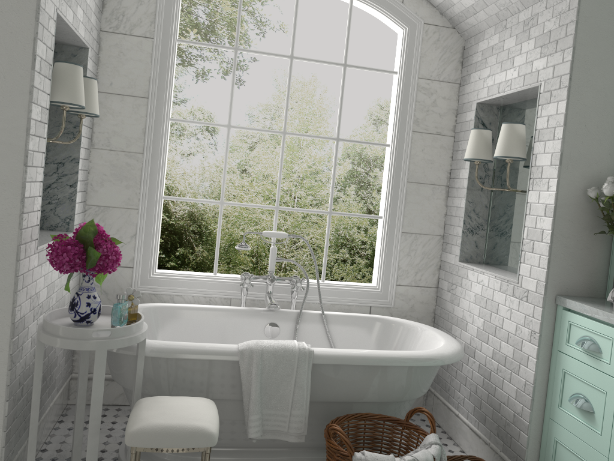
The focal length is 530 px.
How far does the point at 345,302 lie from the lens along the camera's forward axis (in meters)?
3.79

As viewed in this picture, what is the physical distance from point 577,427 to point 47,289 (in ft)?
8.81

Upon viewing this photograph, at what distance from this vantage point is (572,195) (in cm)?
273

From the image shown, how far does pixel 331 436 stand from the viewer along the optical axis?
2.34 metres

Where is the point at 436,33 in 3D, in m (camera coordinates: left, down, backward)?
(-0.93, -1.25, -3.81)

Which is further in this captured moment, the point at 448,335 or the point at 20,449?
the point at 448,335

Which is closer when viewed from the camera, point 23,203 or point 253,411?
point 23,203

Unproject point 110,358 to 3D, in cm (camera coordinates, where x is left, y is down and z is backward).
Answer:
(99, 75, -268)

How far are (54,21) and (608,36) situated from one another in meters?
2.71

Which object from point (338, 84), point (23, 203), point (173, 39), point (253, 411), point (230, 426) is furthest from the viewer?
point (338, 84)

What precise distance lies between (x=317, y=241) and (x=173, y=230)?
2.37 metres

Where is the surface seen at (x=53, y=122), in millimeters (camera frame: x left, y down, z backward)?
(1483, -501, -3102)

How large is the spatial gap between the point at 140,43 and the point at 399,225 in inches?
84.6

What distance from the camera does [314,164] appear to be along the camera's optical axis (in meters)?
8.89

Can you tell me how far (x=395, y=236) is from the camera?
12.6 ft

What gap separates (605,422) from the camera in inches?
92.6

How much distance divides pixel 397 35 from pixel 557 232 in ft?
23.0

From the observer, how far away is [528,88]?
3.02 meters

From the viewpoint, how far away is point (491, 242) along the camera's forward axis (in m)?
3.60

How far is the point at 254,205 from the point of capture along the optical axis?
366 centimetres

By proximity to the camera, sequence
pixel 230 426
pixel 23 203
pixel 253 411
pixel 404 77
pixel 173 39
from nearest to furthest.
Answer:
pixel 23 203
pixel 253 411
pixel 230 426
pixel 173 39
pixel 404 77

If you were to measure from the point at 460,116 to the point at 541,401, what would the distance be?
1.97m

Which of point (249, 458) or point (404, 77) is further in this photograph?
point (404, 77)
